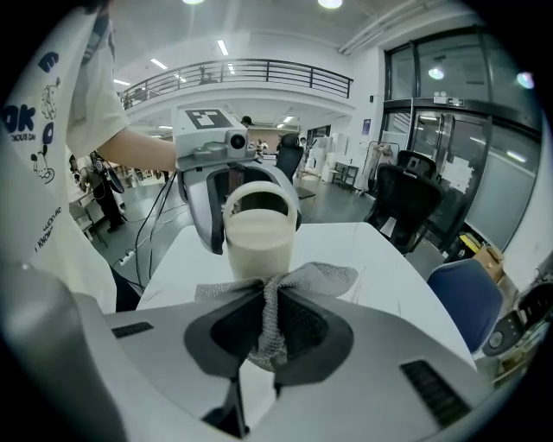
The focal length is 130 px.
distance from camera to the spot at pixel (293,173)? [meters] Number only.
1.268
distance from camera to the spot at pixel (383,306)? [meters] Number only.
0.194
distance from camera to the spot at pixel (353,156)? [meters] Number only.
3.238
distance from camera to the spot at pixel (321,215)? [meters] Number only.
2.206
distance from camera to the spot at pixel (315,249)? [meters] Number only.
0.346
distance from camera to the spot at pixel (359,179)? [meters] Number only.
3.089
